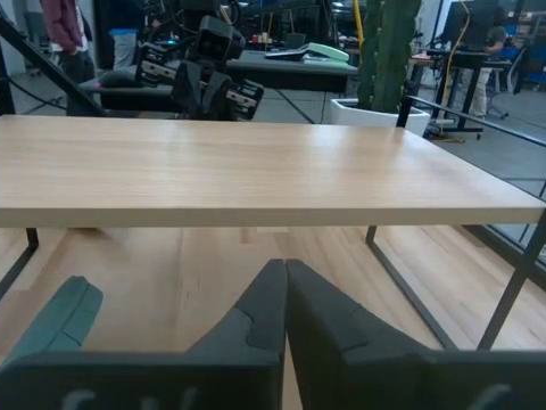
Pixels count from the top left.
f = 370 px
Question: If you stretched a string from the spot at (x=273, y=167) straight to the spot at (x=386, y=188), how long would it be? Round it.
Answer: 7cm

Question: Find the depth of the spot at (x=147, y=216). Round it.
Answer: 19cm

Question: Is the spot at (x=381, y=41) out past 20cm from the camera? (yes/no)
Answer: yes

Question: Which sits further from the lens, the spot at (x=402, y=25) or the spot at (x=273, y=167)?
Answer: the spot at (x=402, y=25)

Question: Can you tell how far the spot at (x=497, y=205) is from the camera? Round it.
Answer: 22cm

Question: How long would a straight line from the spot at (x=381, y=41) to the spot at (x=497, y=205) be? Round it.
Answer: 35cm

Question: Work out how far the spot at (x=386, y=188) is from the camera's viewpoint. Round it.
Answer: 24cm

